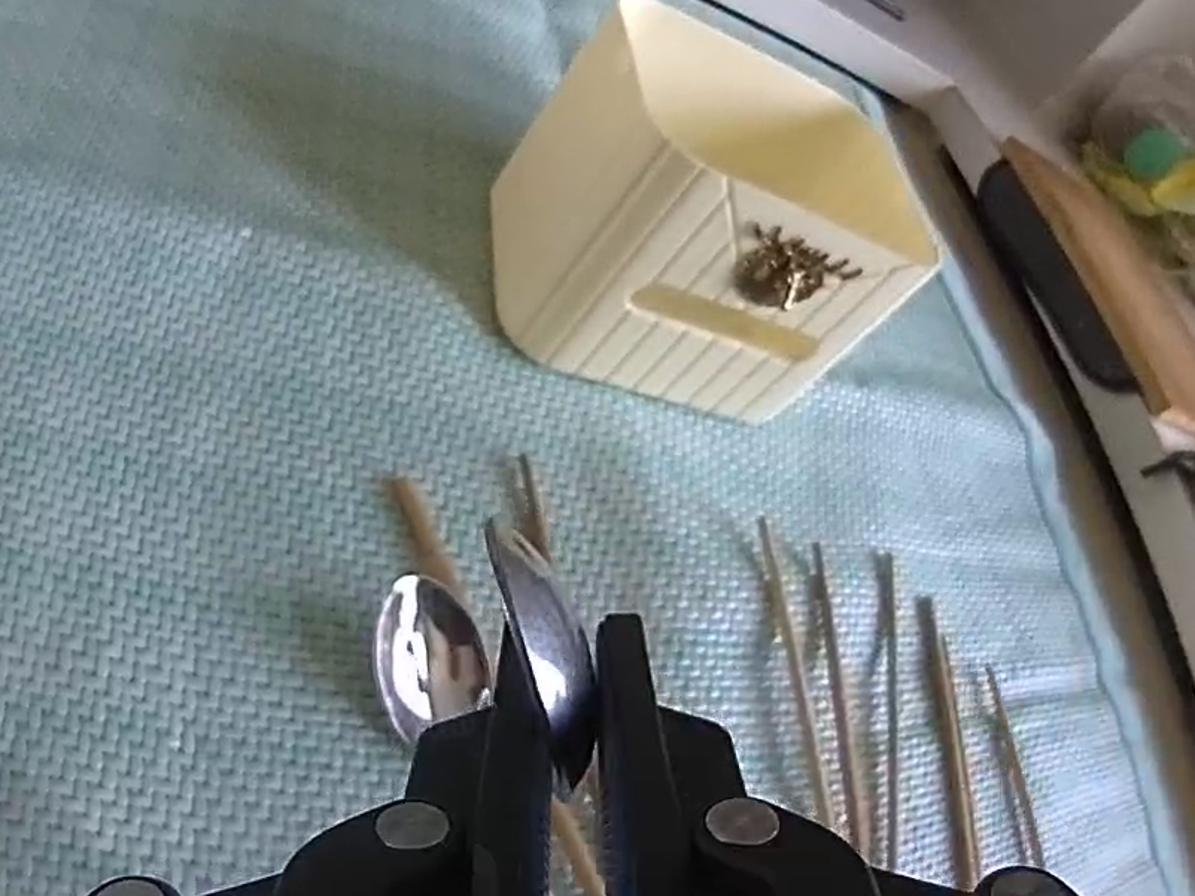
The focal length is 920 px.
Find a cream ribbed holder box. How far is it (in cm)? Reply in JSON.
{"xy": [701, 224], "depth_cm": 34.1}
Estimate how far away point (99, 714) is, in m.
0.23
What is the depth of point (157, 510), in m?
0.28
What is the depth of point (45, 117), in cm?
34.1
